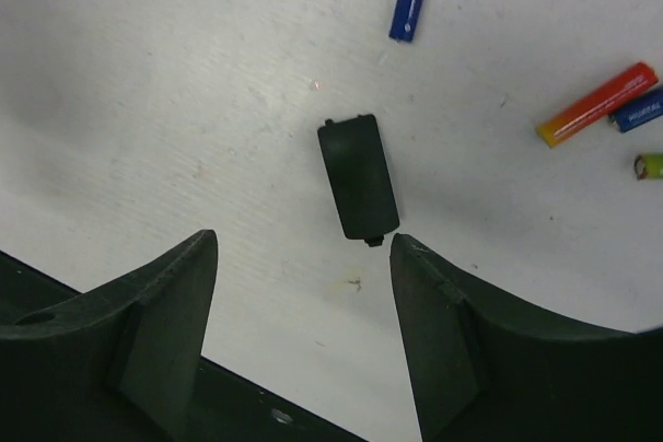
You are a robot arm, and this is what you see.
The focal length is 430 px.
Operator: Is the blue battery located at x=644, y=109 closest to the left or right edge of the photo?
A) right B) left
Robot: A
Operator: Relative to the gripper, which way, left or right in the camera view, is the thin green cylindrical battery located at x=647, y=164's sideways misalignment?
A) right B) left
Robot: A
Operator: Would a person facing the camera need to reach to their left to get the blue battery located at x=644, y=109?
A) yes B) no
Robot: A
